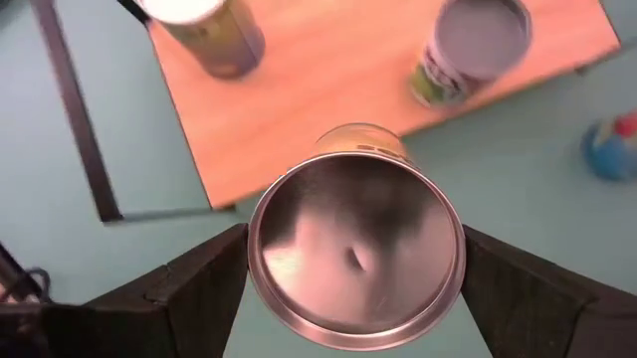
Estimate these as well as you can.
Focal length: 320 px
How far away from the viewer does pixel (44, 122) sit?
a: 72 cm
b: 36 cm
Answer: b
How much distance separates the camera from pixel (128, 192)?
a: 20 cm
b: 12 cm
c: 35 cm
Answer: c
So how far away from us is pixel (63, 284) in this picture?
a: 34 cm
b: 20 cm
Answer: a
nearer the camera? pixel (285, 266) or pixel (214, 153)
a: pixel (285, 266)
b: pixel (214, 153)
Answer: a
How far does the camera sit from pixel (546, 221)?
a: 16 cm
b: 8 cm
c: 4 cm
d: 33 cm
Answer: d
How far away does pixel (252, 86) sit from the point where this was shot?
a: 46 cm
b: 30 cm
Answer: b
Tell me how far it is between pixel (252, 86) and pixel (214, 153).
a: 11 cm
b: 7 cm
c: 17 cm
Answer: b
